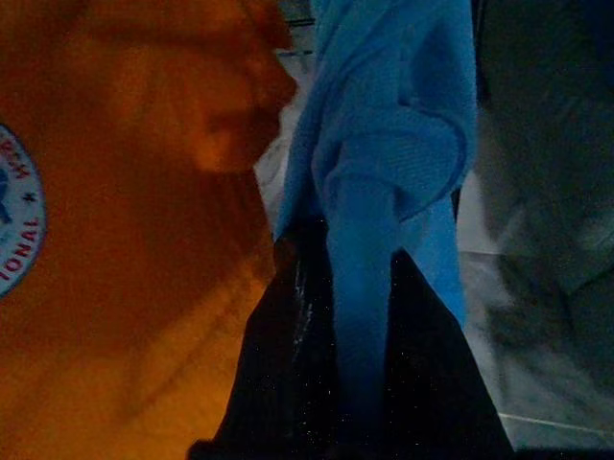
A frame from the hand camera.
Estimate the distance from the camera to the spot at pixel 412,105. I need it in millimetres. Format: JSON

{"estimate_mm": 69}

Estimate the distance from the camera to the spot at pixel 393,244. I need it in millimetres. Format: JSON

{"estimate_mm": 63}

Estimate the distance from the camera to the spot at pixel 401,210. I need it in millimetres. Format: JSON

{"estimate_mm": 68}

